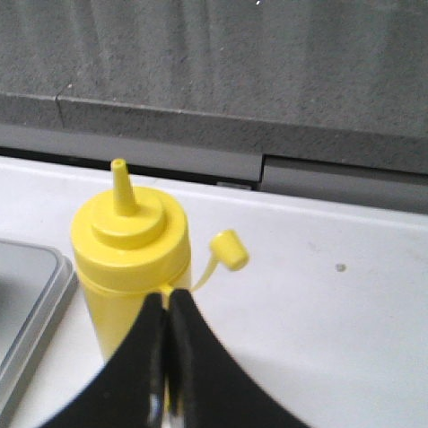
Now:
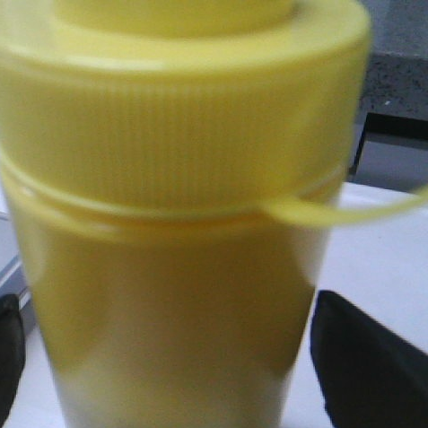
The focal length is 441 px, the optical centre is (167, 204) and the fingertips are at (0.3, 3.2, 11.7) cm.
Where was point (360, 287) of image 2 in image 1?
[255, 266]
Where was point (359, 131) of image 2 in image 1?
[259, 161]
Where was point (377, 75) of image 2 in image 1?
[261, 133]
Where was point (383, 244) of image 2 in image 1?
[272, 235]
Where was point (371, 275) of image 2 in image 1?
[262, 258]
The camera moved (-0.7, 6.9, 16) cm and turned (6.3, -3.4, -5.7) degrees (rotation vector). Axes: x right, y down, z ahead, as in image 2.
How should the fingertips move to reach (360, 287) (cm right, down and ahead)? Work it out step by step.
Same point in image 1: (255, 266)
Lens distortion: small
Corrected for the turn = (255, 266) rotated by (-6.3, 3.4, 5.7) degrees = (276, 328)
Disparity in x = 276 - 360 = -84 px
Pixels from centre = 276 - 167 = 109 px
Depth = (focal length * move right - pixels from centre * move ahead) / disparity = (441 * (-0.7) - 109 * 16) / (-84) = (-308.7 - 1744) / (-84) = -2052.7 / (-84) = 24.4 cm
Right of the camera = (x - centre x) * depth / focal length = (360 - 167) * 24.4 / 441 = 10.7 cm
Down from the camera = (y - centre y) * depth / focal length = (287 - 204) * 24.4 / 441 = 4.6 cm
Offset = (right, down, depth) - fingertips = (10.7, 4.6, 24.4) - (0.3, 3.2, 11.7) = (10.4, 1.4, 12.7) cm
Between the fingers? no
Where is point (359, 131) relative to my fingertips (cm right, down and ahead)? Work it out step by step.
Same point in image 1: (259, 161)
Lens distortion: small
Corrected for the turn = (259, 161) rotated by (-6.3, 3.4, 5.7) degrees = (288, 220)
Disparity in y = 220 - 131 = 89 px
Pixels from centre = 220 - 204 = 16 px
Depth = (focal length * move down - pixels from centre * move ahead) / disparity = (441 * 6.9 - 16 * 16) / 89 = (3042.9 - 256) / 89 = 2786.9 / 89 = 31.3 cm
Right of the camera = (x - centre x) * depth / focal length = (359 - 167) * 31.3 / 441 = 13.6 cm
Down from the camera = (y - centre y) * depth / focal length = (131 - 204) * 31.3 / 441 = -5.2 cm
Offset = (right, down, depth) - fingertips = (13.6, -5.2, 31.3) - (0.3, 3.2, 11.7) = (13.3, -8.4, 19.6) cm
Between the fingers? no
